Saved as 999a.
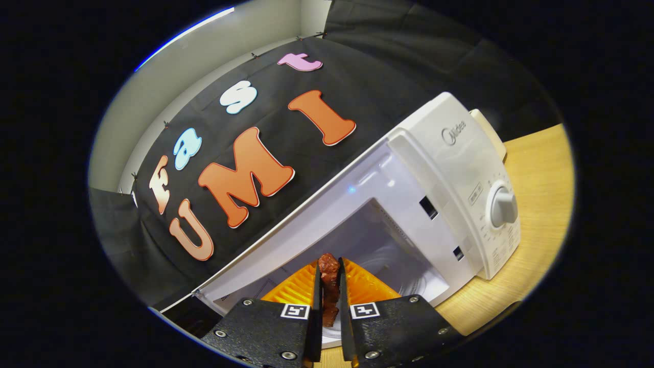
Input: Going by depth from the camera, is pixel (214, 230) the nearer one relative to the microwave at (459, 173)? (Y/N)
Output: N.
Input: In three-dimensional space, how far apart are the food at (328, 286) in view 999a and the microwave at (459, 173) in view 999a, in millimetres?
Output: 131
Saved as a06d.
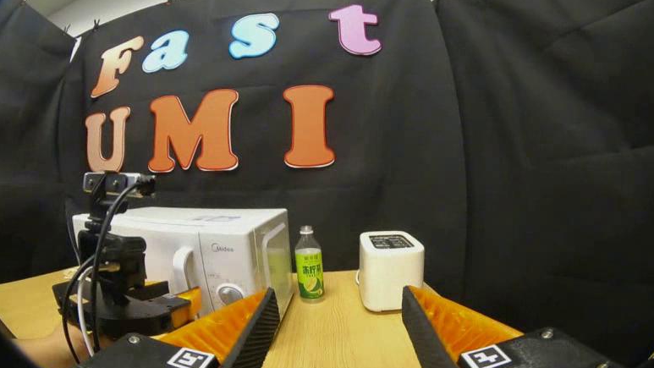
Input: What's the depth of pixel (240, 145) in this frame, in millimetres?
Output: 801
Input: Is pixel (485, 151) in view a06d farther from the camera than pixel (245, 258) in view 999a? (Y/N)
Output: Y.
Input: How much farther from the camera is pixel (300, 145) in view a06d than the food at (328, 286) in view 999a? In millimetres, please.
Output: 710
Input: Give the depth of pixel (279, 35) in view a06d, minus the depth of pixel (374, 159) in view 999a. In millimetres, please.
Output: 697
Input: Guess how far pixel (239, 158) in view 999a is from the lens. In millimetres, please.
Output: 540
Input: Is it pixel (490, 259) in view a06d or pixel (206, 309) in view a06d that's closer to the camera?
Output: pixel (206, 309) in view a06d
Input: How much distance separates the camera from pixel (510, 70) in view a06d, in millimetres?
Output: 605
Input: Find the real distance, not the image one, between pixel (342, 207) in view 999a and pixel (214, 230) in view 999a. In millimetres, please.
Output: 652
